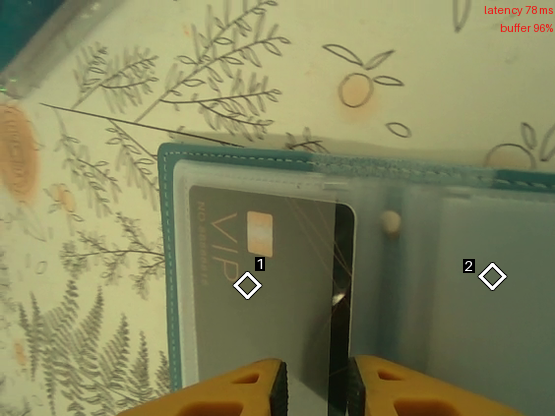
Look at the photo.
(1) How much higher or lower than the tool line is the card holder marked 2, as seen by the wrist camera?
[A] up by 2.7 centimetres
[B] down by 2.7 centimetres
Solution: [A] up by 2.7 centimetres
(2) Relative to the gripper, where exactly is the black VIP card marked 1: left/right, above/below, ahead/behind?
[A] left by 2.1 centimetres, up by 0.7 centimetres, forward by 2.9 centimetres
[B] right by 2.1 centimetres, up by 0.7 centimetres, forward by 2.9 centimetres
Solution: [A] left by 2.1 centimetres, up by 0.7 centimetres, forward by 2.9 centimetres
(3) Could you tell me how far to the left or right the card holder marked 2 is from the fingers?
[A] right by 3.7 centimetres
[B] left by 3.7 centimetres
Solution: [A] right by 3.7 centimetres
